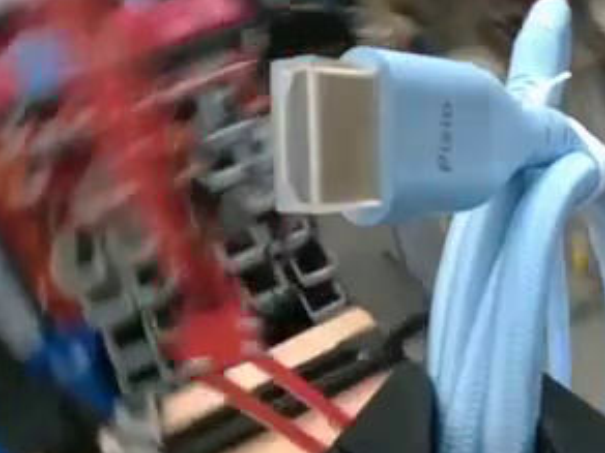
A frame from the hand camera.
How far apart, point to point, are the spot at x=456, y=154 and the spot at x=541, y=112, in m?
0.021 metres or so.
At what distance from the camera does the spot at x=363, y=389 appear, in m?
About 0.803 metres from the camera.
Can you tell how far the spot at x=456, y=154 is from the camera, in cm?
Approximately 8.6 centimetres.
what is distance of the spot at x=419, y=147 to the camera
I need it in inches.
Somewhere near 3.3 inches.
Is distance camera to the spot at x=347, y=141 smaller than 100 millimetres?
yes
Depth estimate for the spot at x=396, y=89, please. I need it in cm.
Roughly 8.1 centimetres.
